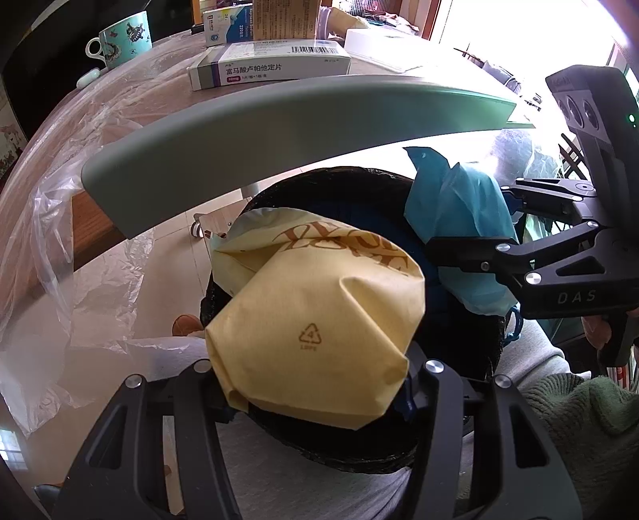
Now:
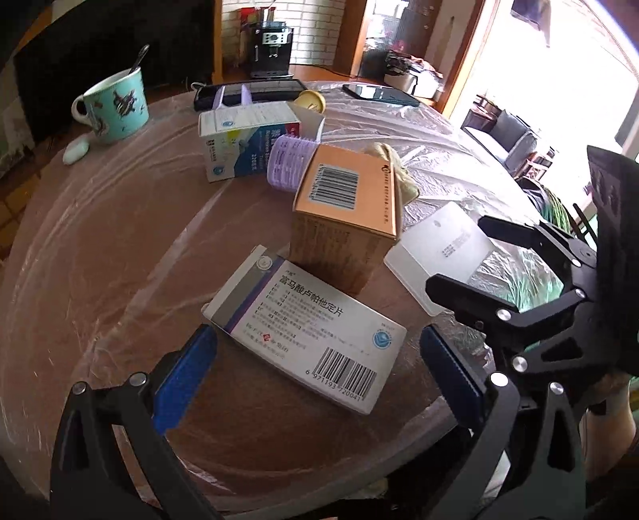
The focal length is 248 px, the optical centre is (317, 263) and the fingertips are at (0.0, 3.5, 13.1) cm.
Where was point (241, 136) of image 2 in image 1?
[231, 12]
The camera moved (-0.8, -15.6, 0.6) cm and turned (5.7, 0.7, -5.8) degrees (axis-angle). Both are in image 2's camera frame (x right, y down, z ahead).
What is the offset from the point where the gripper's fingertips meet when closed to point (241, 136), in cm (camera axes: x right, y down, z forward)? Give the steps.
In image 1: (231, 12)
Lens distortion: too large to triangulate
Estimated depth ≈ 15.9 cm
Right of the camera ≈ -5.6 cm
Down from the camera ≈ -9.3 cm
Offset = (right, down, depth) - fingertips = (-5.6, -9.3, 15.9) - (0.0, 3.5, 13.1) = (-5.6, -12.8, 2.8) cm
Would closing now pinch that exact spot? no
